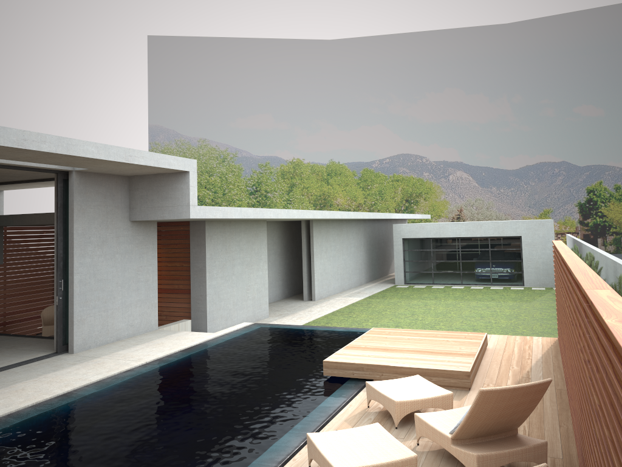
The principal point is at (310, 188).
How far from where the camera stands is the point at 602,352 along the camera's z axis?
2283 mm

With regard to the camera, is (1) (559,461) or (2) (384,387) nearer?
(1) (559,461)

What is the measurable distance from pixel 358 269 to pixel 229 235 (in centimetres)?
1133

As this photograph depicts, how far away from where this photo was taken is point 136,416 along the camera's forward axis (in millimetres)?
6230

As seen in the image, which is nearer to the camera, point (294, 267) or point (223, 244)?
point (223, 244)

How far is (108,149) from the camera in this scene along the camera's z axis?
8.52 m

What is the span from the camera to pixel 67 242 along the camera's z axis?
9.80 metres

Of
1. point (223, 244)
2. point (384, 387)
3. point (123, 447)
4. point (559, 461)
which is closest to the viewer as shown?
point (559, 461)

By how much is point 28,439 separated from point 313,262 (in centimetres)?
1457

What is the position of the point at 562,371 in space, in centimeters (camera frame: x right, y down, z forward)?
(351, 256, 750)

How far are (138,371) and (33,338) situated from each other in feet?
13.3

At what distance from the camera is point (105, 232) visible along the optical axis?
10391 mm

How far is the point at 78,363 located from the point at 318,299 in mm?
12054

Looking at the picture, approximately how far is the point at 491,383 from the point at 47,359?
7.19 m

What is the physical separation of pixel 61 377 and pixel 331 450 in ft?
17.4

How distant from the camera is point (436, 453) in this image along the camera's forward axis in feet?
16.3

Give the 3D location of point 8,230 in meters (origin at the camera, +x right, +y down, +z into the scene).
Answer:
(-8.03, 1.11, 14.24)

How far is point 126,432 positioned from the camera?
575 cm

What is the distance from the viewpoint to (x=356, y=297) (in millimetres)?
20636

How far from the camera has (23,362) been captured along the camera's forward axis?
29.0 feet

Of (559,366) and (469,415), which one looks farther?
(559,366)

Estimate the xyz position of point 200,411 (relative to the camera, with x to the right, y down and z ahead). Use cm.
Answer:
(-130, 263, 632)

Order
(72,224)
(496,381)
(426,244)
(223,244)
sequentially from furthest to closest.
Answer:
(426,244), (223,244), (72,224), (496,381)
